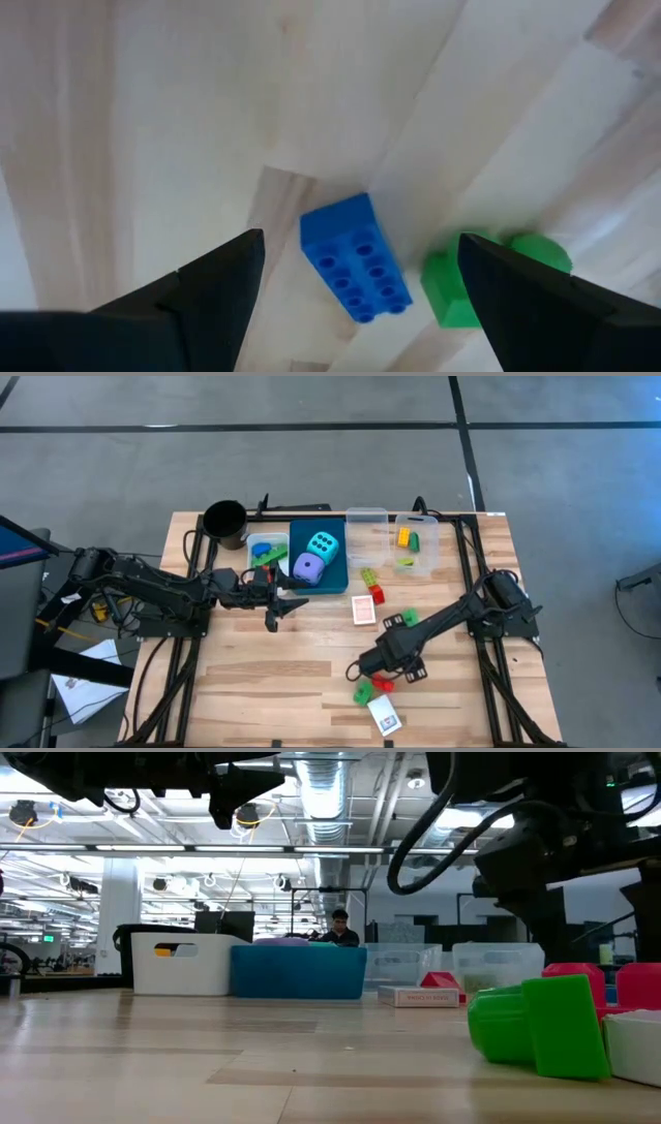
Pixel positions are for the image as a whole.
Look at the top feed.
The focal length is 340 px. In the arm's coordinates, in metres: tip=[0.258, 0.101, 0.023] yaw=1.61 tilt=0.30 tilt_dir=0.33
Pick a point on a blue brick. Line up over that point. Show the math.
Blue brick: at (354, 257)
Going straight down, the gripper lands at: (349, 178)
Error right in the image: about 0.000 m
Error up in the image: about -0.026 m
Image right, in the arm's axes = (cos(yaw), sin(yaw)) = (cos(1.61), sin(1.61)) = (-0.039, 0.999)
Image up, in the arm's axes = (-sin(yaw), cos(yaw)) = (-0.999, -0.039)
Move = error right * image right + error up * image up = 0.000 * (-0.039, 0.999) + (-0.026) * (-0.999, -0.039) = (0.026, 0.001) m
New position = tip + move = (0.258, 0.101) + (0.026, 0.001) = (0.284, 0.102) m
Length of the move = sqrt(0.026^2 + 0.001^2) = 0.026 m
Lined up already (within 0.02 m)? 0.026 >= 0.02, so no
